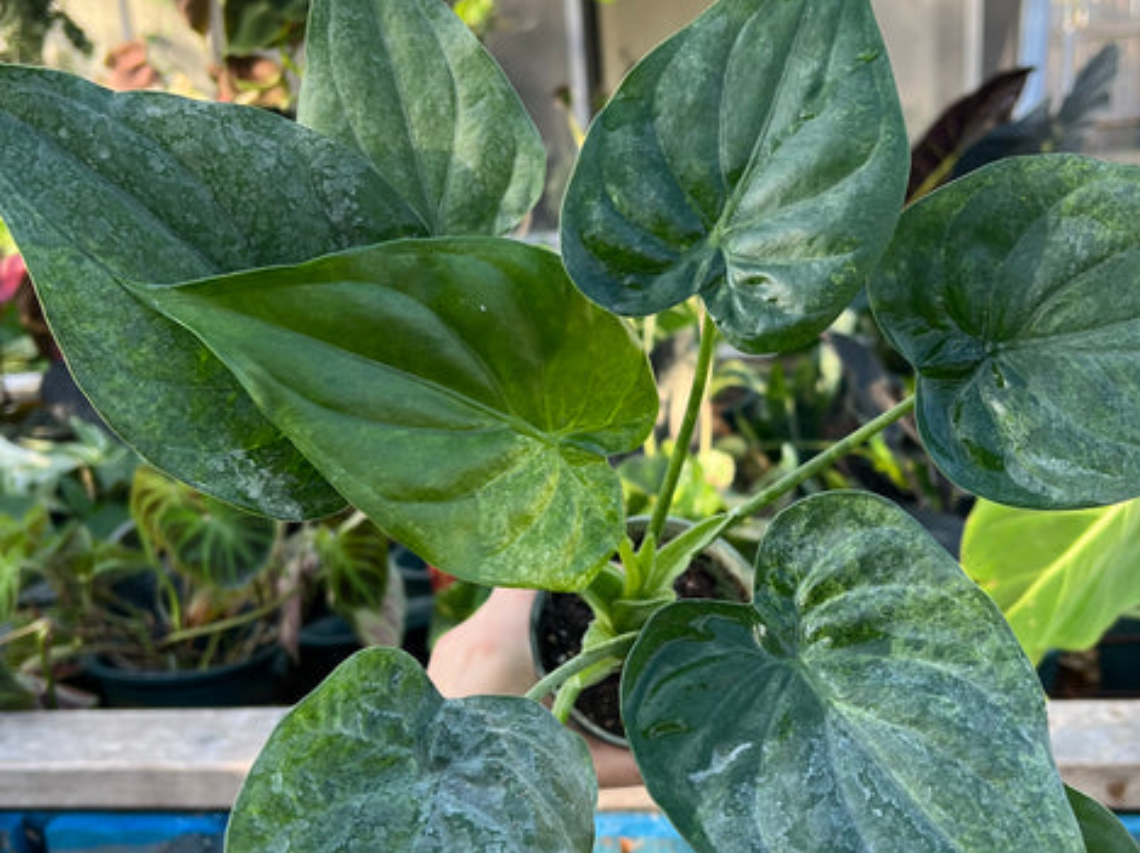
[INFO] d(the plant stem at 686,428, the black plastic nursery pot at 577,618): 0.23 meters
